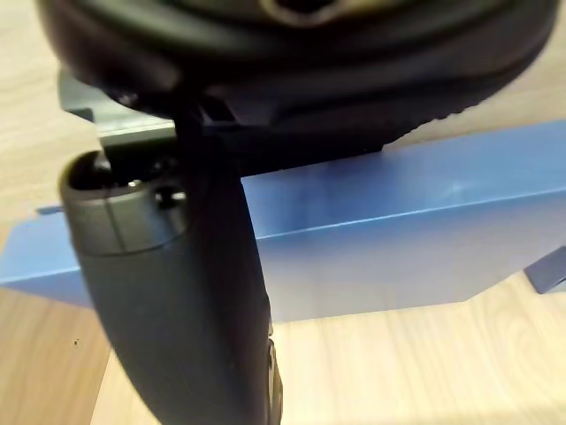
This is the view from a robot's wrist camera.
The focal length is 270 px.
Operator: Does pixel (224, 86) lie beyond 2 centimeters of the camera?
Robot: yes
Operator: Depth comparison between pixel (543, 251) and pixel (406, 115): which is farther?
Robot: My answer is pixel (543, 251).
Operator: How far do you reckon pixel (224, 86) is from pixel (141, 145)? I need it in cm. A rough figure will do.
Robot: The distance is about 2 centimeters.
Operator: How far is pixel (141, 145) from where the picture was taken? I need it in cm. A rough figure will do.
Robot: It's about 5 centimeters away.
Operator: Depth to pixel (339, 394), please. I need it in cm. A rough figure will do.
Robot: Approximately 25 centimeters.
